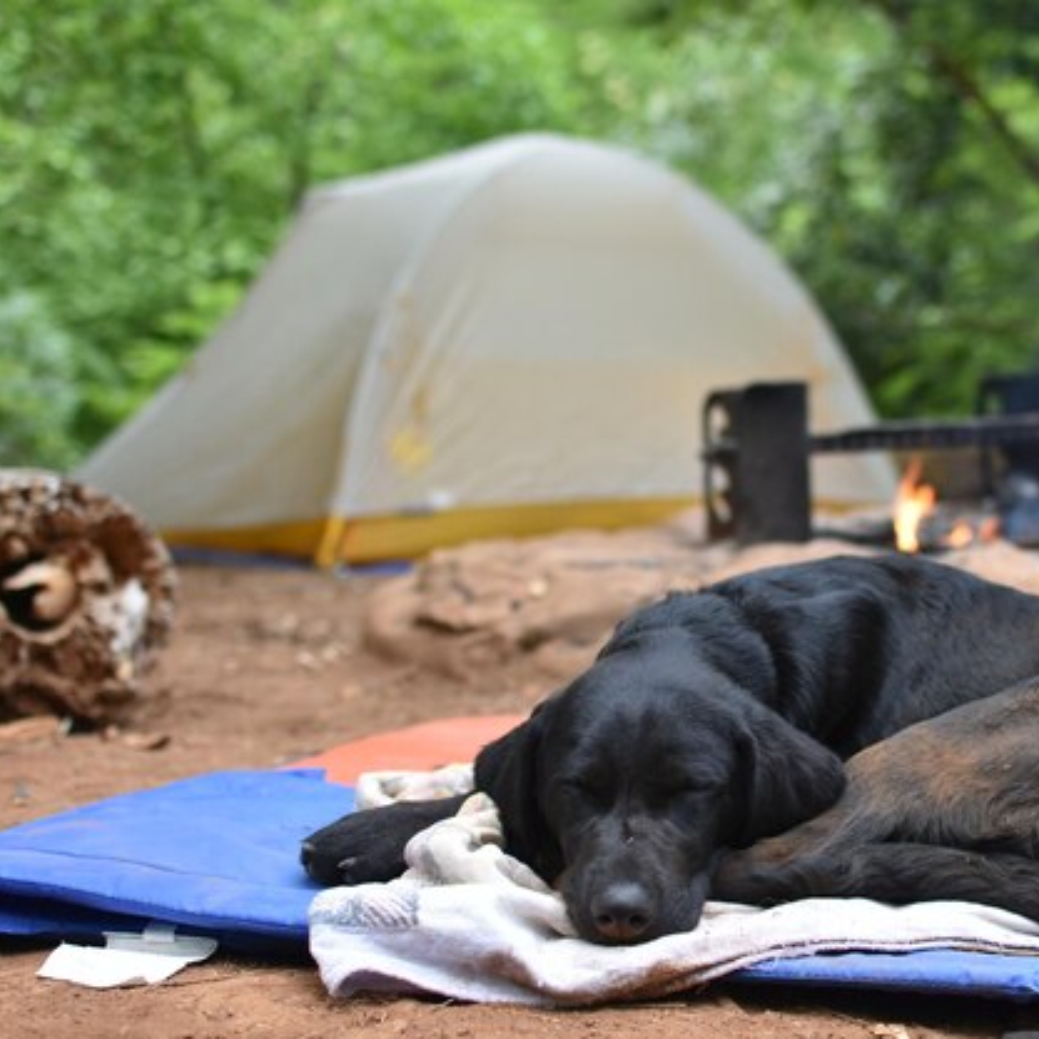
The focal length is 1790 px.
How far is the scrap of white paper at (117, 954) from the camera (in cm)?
321.5
